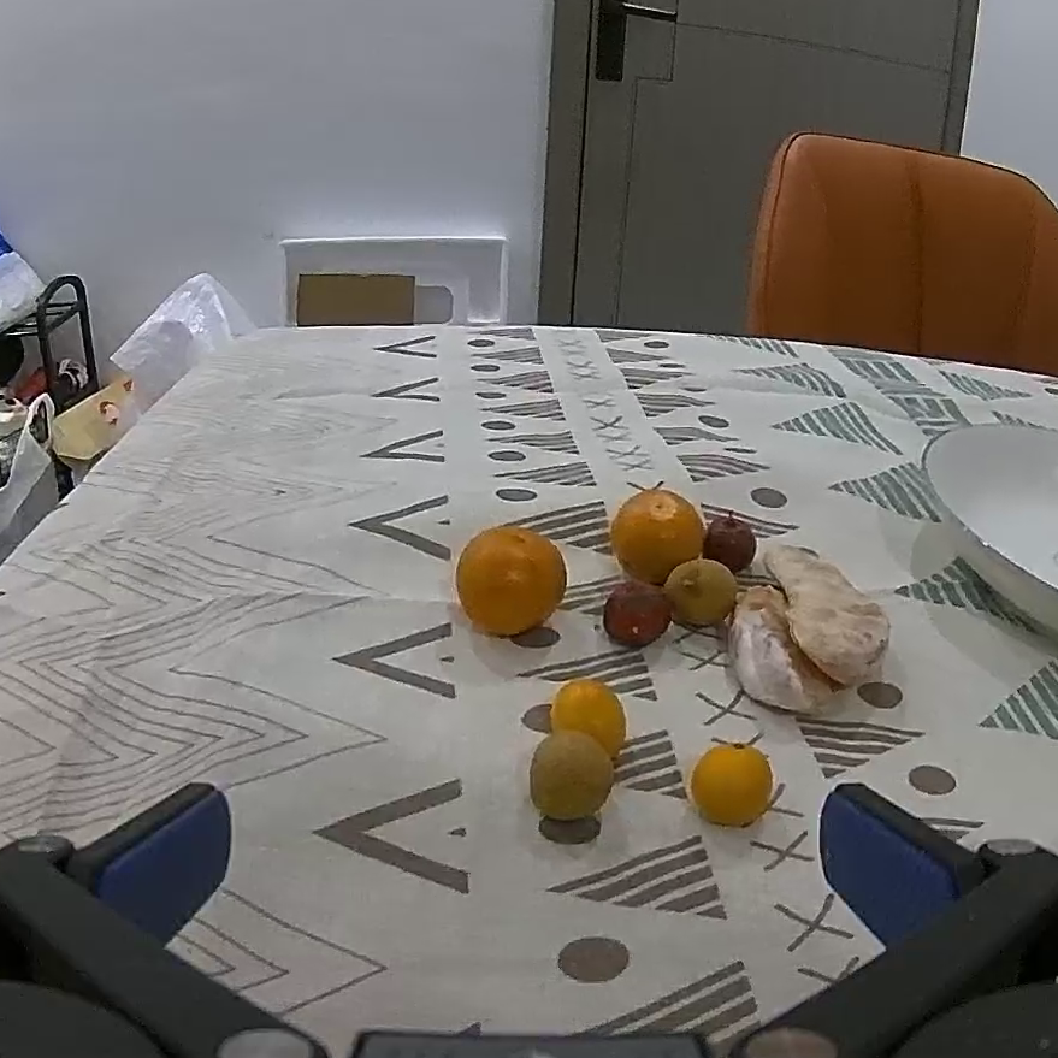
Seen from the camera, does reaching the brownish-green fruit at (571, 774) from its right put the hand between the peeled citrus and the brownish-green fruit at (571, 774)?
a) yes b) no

a

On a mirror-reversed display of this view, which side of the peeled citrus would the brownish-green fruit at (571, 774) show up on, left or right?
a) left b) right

b

